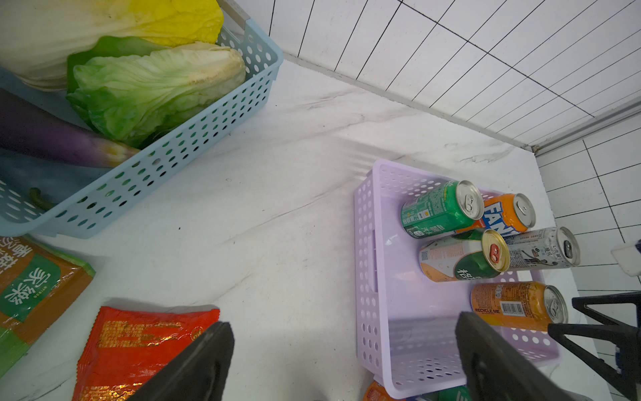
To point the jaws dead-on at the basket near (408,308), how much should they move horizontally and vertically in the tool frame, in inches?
4.7 inches to the right, 8.3 inches down.
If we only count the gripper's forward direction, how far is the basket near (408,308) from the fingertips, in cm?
18.1 centimeters.
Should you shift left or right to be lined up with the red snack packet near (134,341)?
Left.
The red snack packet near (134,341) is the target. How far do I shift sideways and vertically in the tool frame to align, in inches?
7.0 inches to the left, 4.3 inches down.
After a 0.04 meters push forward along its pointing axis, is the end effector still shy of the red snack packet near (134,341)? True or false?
True.
